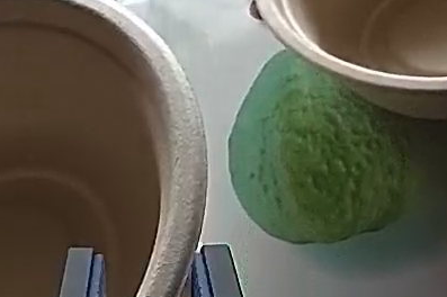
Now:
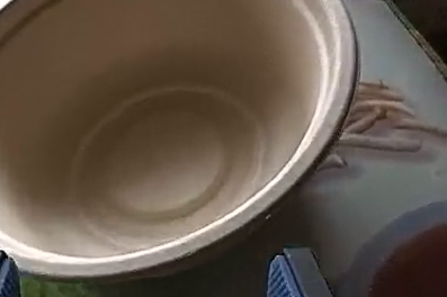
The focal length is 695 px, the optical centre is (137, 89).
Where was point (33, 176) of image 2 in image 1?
[334, 34]
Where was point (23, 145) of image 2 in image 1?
[327, 7]
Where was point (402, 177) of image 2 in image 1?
out of view
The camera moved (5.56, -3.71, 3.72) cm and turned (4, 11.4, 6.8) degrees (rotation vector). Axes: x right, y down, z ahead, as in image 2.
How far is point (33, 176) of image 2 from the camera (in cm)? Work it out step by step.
In image 1: (334, 34)
Lens distortion: too large to triangulate
Depth ≈ 22.8 cm
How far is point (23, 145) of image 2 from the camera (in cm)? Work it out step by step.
In image 1: (327, 7)
Lens distortion: too large to triangulate
Depth ≈ 23.0 cm
